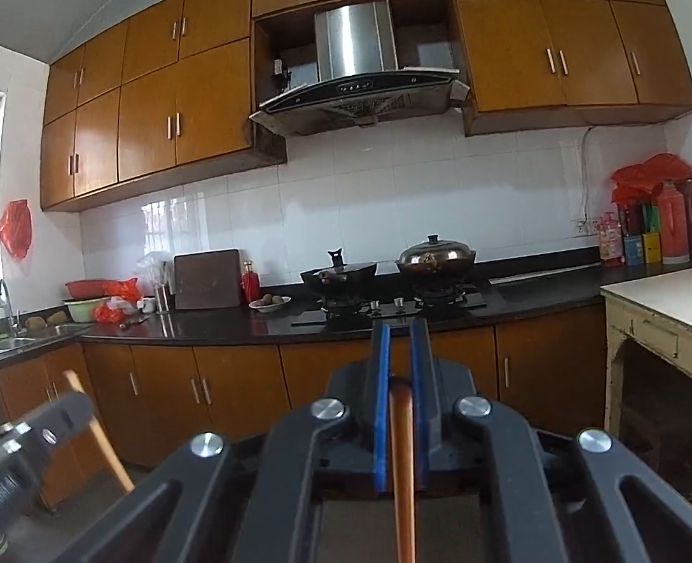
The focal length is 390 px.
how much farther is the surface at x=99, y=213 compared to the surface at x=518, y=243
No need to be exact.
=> Roughly 0.5 m.
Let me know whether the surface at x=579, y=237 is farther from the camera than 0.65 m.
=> yes
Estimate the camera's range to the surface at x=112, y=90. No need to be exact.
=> That's 1.6 m.
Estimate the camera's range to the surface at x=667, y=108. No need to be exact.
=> 1.1 m from the camera.
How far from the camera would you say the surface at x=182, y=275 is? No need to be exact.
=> I'd say 2.0 m.
